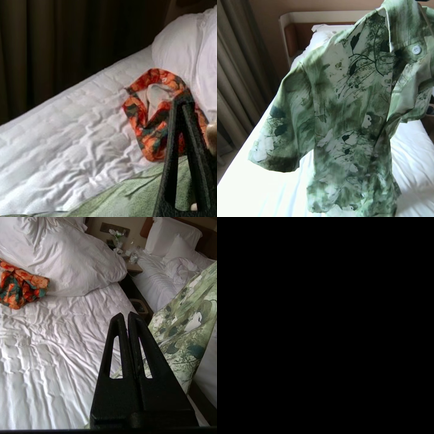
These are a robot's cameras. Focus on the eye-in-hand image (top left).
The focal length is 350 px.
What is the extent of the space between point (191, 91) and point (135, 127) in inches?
9.46

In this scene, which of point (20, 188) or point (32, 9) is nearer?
point (20, 188)

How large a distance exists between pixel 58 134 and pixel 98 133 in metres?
0.123

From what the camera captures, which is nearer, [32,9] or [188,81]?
[188,81]

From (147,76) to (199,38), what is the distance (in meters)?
0.245

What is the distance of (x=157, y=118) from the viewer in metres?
1.099

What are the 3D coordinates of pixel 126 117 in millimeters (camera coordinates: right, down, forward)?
(64, 32, 1219)

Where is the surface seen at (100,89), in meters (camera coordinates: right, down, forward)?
(-0.023, -0.067, 1.319)

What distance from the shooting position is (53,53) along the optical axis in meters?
1.980

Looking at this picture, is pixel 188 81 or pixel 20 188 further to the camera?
pixel 188 81

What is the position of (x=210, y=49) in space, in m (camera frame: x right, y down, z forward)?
(0.339, -0.199, 1.135)

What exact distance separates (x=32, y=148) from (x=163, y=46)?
0.659 m

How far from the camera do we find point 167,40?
1408 mm

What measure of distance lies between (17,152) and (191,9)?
3.588ft

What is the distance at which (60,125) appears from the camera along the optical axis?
1.158m

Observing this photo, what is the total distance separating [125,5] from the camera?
220.3cm

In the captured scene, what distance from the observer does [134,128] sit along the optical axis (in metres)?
1.176

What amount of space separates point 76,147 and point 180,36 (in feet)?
2.000

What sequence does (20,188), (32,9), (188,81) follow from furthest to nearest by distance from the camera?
1. (32,9)
2. (188,81)
3. (20,188)

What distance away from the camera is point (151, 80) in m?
1.301

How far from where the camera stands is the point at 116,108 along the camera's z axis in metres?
1.252

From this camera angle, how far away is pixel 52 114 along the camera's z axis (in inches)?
46.95

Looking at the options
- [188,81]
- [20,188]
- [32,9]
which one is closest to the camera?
[20,188]
